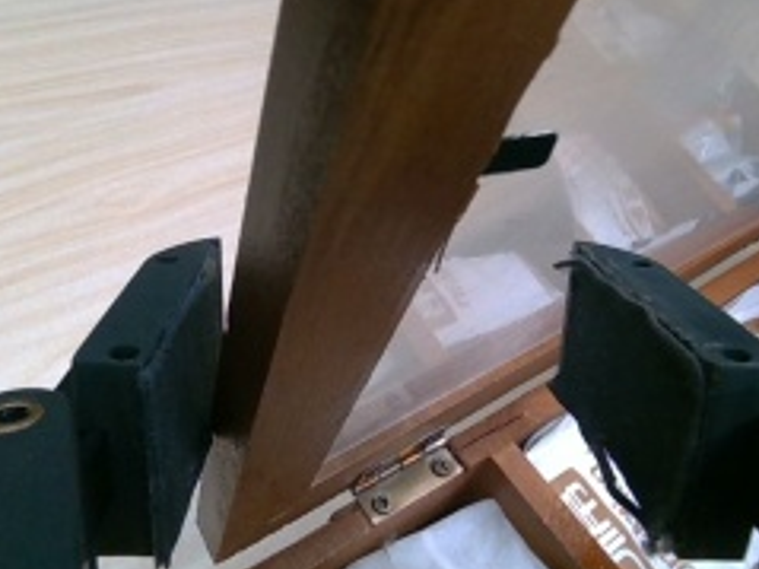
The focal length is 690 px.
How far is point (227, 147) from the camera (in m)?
0.283
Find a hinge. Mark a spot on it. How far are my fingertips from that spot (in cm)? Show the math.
Where the fingertips would meet: pixel (398, 306), depth: about 11.4 cm
Hinge: pixel (401, 478), depth: about 14.4 cm
Ahead = object depth - fingertip depth = 14.4 - 11.4 = 3.0 cm
Right of the fingertips: about 0.3 cm
Down from the fingertips: about 3.8 cm
Total distance = sqrt(ahead^2 + right^2 + down^2) = sqrt(3.0^2 + 0.3^2 + 3.8^2) = 4.9 cm
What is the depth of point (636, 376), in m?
0.081
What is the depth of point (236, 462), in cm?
9.0
